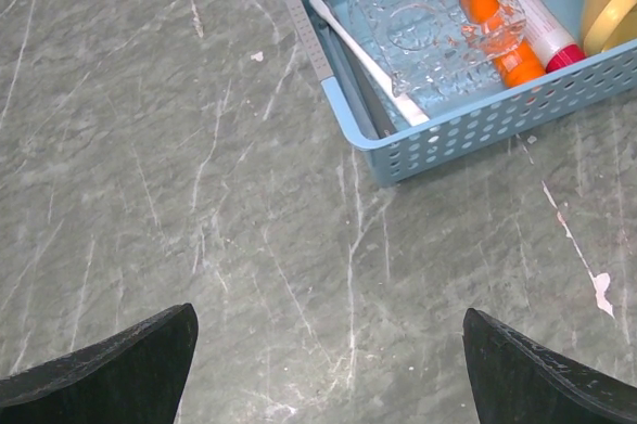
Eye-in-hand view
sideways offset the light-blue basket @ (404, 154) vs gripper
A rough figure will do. Right: 5 cm
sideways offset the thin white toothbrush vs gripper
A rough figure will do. Right: 6 cm
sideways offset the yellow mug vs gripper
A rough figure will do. Right: 17 cm
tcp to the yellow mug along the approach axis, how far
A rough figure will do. Around 23 cm
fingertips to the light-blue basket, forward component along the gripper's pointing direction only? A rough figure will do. Around 19 cm
